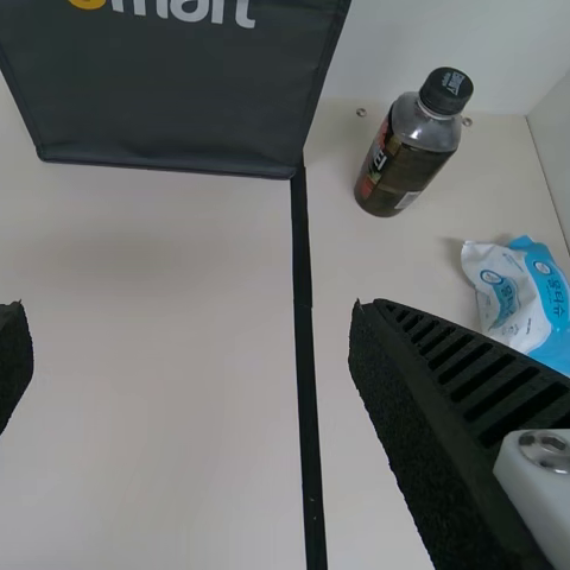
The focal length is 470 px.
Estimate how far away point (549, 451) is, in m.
0.061
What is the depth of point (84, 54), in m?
0.400
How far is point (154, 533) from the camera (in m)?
0.378
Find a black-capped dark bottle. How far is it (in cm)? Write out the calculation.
Position in the image: (407, 156)
Opposite edges: (380, 216), (452, 68)
Apparent span = √((452 - 380)² + (216 - 68)²) = 165 px
Physical span ≈ 16.5 cm
Distance = focal length × physical span / apparent span = 470 × 16.5 / 165 = 47.0 cm
